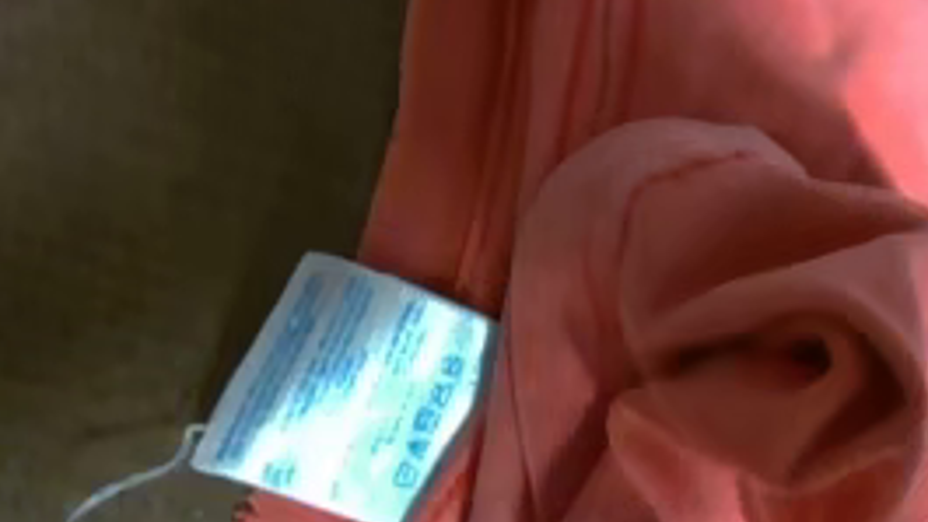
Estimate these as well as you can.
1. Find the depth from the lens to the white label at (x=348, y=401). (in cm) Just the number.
14.8
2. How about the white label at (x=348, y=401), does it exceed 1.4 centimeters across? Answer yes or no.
Yes
